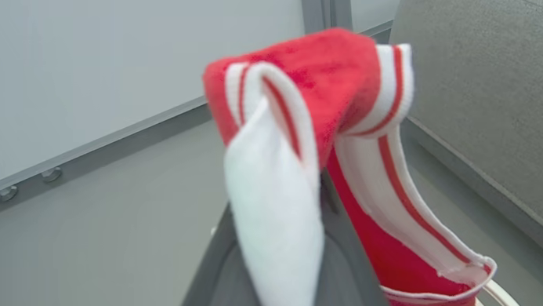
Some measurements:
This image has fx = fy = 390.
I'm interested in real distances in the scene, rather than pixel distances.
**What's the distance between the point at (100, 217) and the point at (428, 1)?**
Around 628 millimeters.

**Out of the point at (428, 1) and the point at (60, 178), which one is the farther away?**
The point at (60, 178), it's more distant.

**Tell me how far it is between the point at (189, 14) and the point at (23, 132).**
It comes to 348 millimeters.

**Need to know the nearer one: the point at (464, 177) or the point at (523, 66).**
The nearer one is the point at (523, 66).

